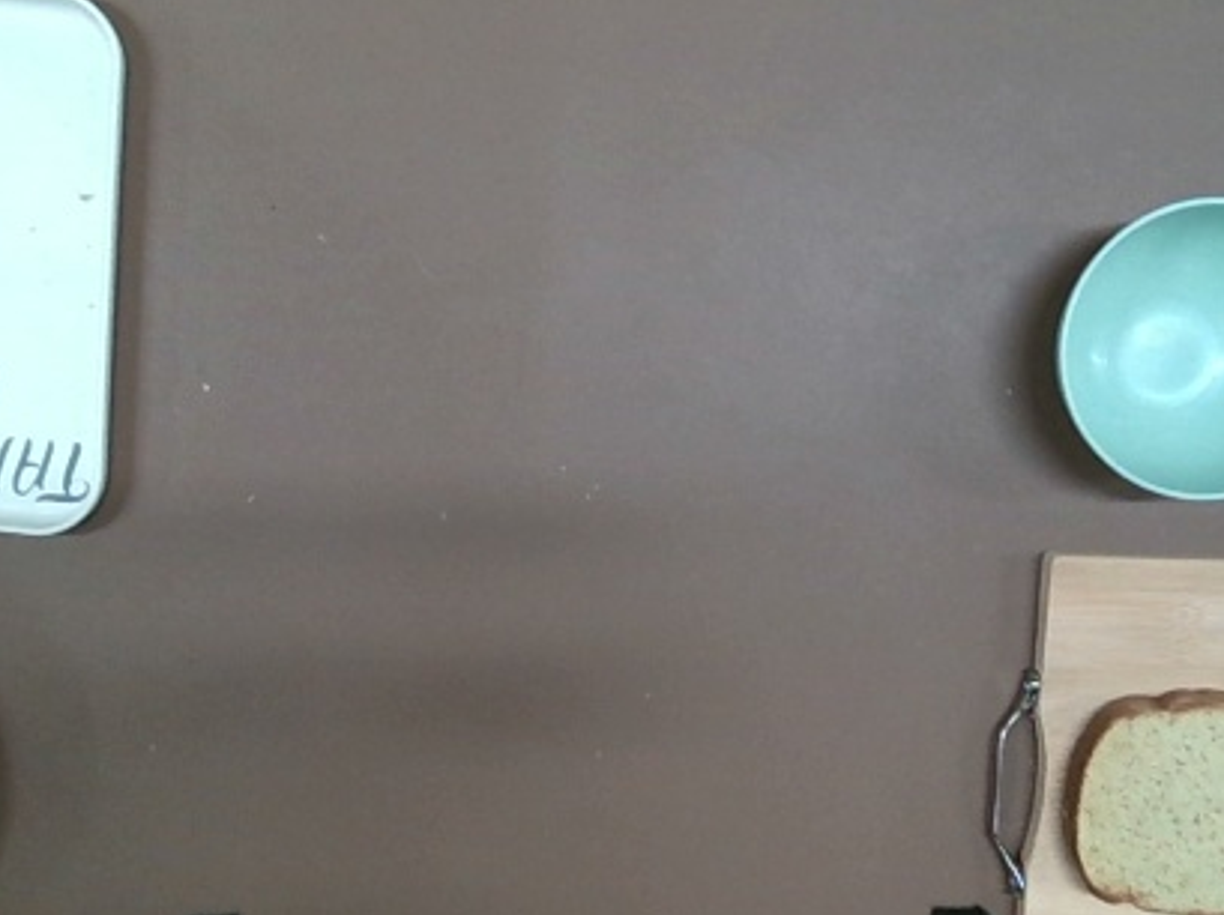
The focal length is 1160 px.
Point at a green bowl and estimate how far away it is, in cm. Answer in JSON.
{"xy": [1210, 330], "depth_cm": 54.6}
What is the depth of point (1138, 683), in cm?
56.8
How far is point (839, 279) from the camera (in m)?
0.56
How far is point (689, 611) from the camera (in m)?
0.58
